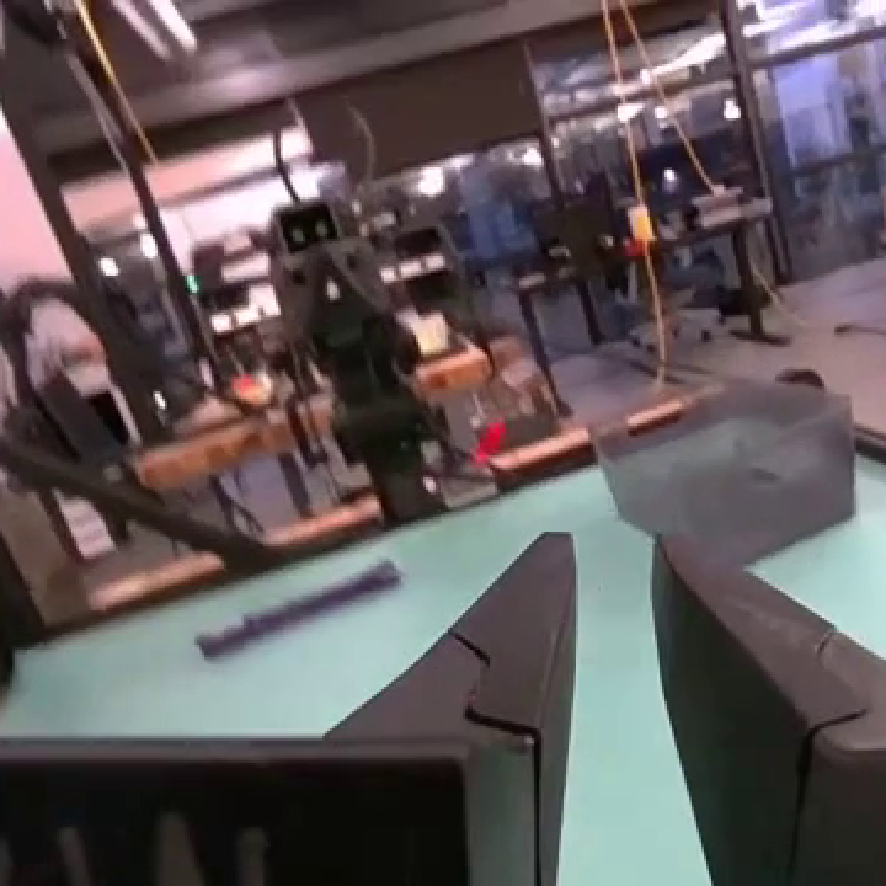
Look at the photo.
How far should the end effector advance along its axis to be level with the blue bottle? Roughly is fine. There isn't a blue bottle in this view.
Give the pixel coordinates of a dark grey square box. column 732, row 468
